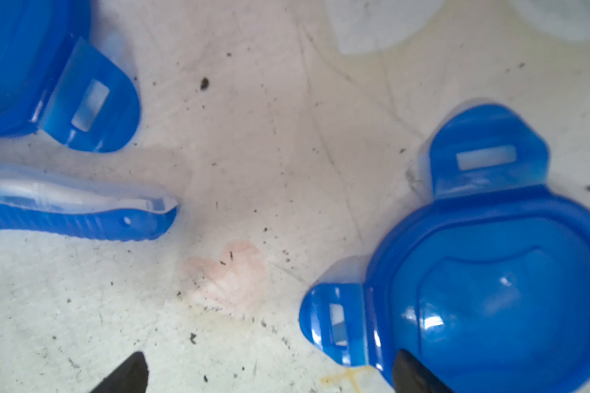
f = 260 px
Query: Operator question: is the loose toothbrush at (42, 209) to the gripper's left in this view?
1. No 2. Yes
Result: 2
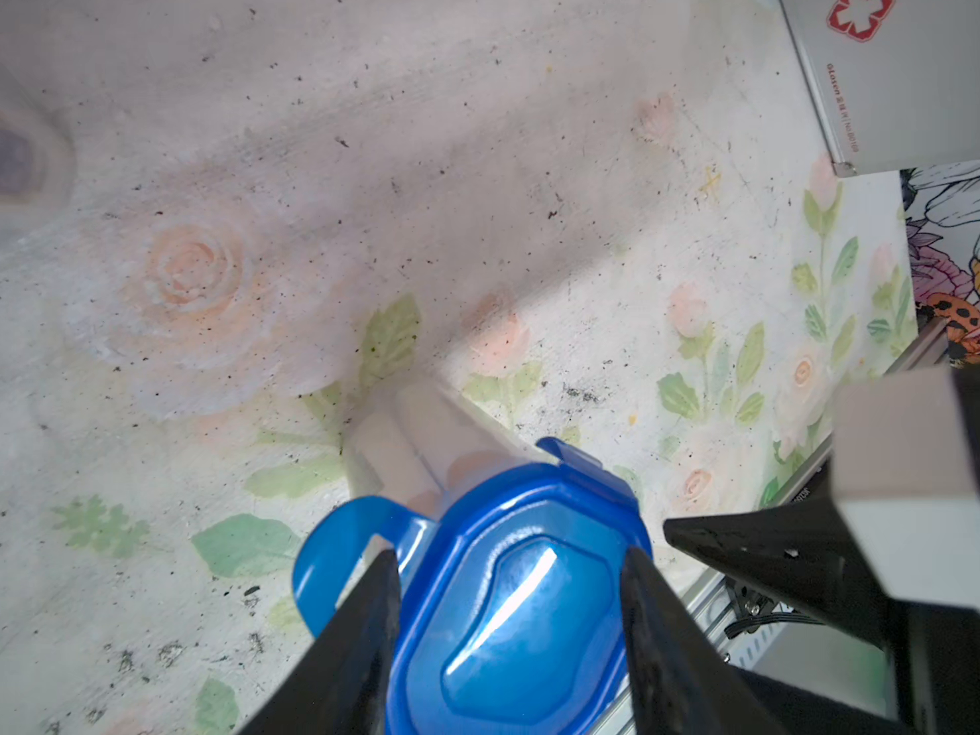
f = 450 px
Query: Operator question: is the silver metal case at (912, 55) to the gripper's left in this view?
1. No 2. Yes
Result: 1
